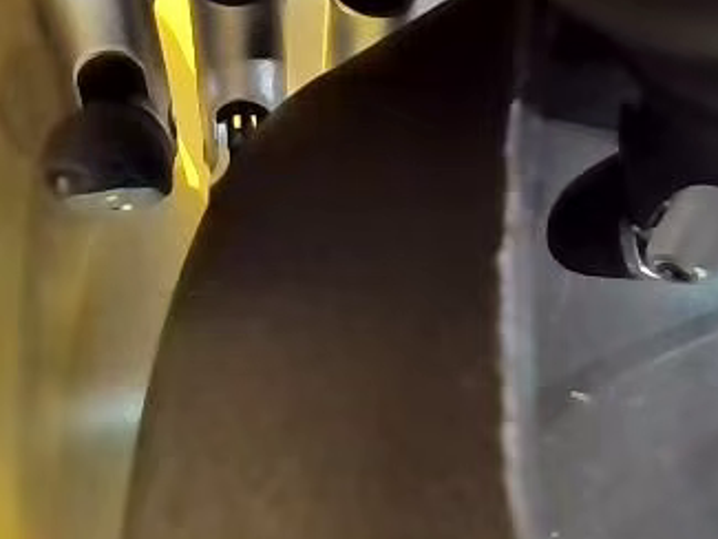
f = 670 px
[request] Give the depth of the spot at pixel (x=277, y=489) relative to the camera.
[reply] Roughly 7.1 centimetres.
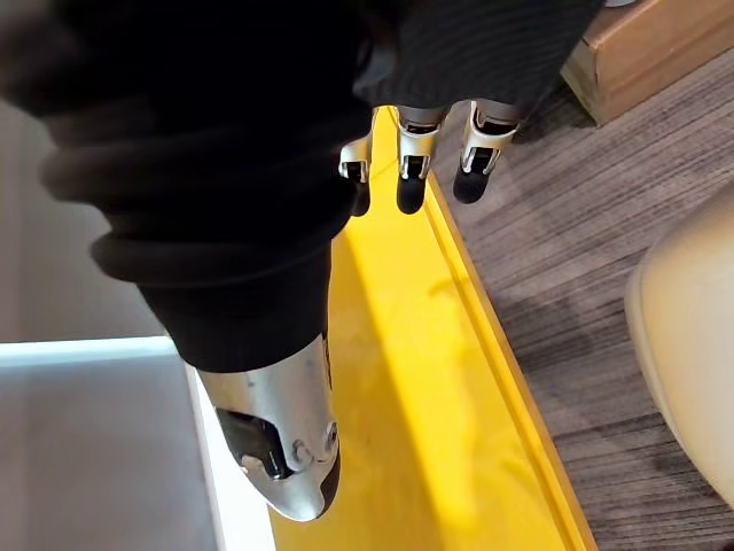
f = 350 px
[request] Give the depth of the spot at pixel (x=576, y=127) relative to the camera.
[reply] Roughly 53.0 centimetres.
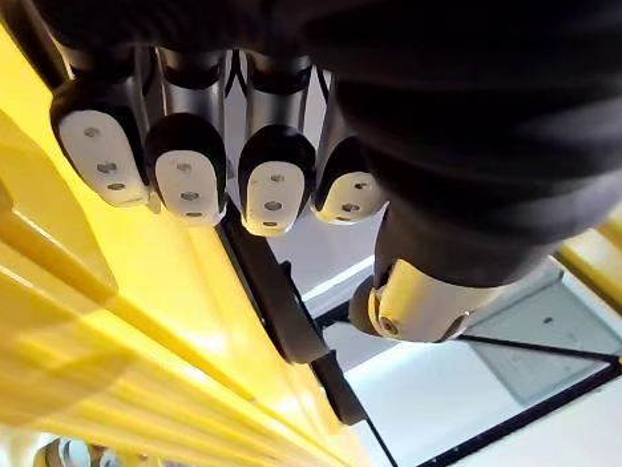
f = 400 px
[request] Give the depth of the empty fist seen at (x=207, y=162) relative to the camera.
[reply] Roughly 10.3 centimetres.
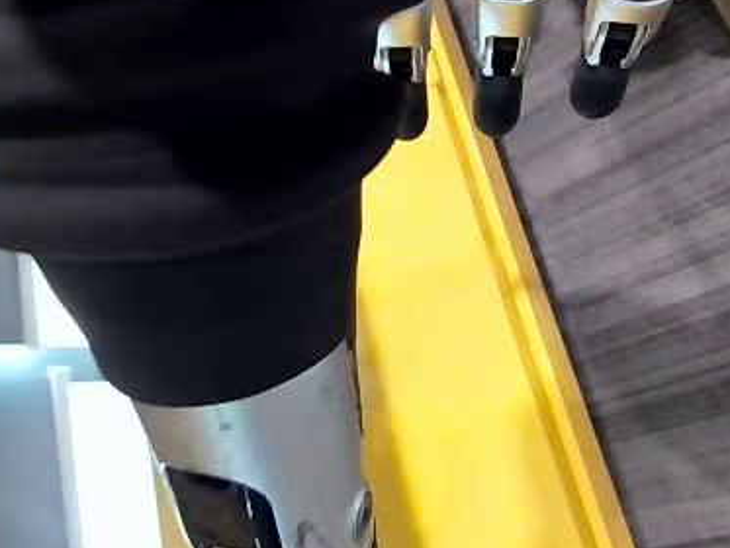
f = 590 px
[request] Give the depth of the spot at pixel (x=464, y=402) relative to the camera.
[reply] Roughly 43.8 centimetres.
